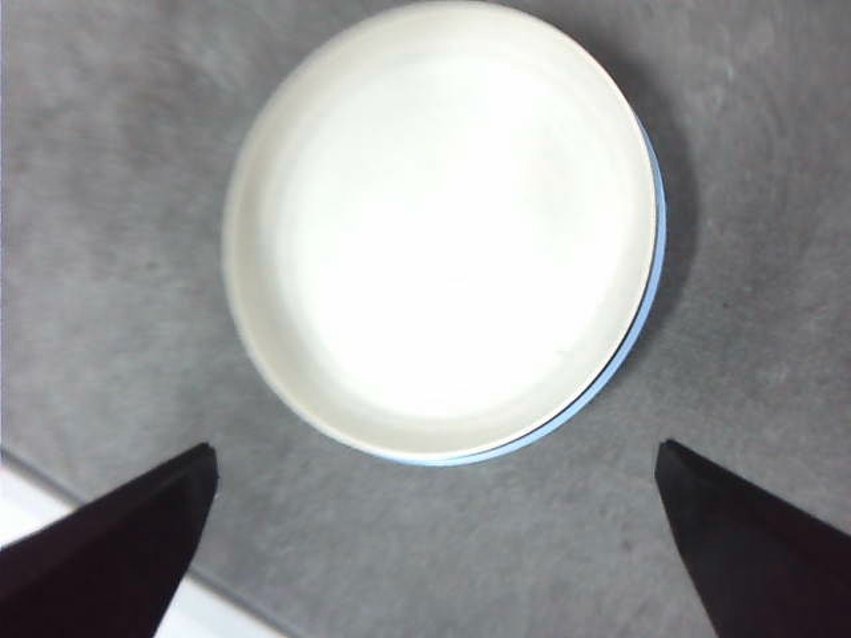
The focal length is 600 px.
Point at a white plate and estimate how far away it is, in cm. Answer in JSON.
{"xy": [442, 215], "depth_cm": 29.4}
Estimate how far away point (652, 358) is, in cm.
25.5
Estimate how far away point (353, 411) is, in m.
0.290
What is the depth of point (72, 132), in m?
0.421
